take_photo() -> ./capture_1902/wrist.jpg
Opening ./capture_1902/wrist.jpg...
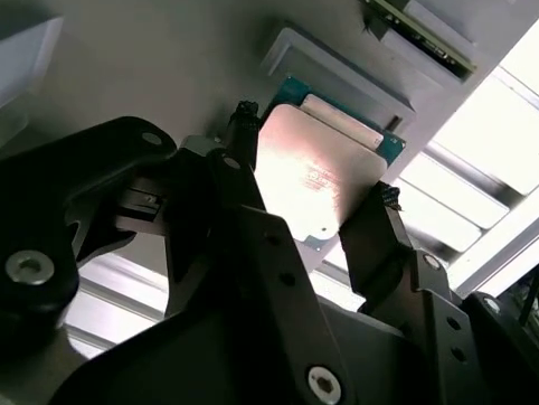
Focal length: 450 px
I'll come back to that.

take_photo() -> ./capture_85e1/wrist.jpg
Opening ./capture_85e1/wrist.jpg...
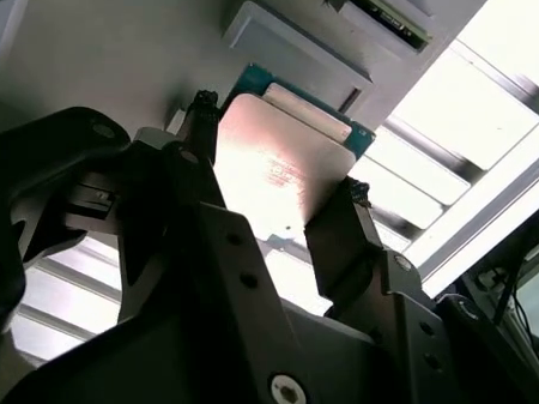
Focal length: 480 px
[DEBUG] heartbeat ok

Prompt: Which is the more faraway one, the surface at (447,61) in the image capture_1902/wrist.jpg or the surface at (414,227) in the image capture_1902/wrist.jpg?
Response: The surface at (414,227) in the image capture_1902/wrist.jpg

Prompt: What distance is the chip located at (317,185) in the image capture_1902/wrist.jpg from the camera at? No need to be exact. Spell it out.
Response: Fifteen centimetres

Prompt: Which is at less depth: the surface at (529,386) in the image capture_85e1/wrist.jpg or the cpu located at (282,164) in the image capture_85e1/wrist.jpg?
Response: The surface at (529,386) in the image capture_85e1/wrist.jpg

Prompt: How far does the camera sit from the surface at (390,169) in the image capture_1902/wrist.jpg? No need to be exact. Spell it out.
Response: Nineteen centimetres

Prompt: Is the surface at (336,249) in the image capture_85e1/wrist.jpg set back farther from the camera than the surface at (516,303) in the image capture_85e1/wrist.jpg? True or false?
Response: False

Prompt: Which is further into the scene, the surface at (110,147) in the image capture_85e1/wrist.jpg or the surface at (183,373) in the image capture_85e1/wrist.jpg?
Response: The surface at (110,147) in the image capture_85e1/wrist.jpg

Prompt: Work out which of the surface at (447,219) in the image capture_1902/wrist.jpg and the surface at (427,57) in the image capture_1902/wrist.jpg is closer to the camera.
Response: The surface at (427,57) in the image capture_1902/wrist.jpg

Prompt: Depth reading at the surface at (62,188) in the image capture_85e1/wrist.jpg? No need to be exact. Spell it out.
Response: Ten centimetres

